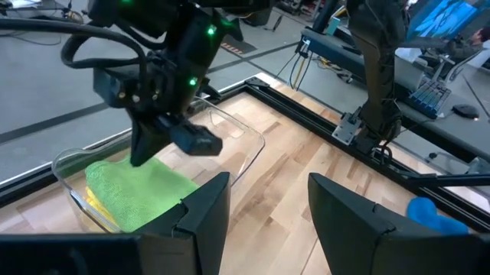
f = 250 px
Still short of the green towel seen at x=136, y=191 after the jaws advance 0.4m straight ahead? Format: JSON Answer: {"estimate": false}
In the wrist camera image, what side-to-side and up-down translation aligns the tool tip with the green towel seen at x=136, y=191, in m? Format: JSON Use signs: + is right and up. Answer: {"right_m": -0.163, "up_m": -0.128}
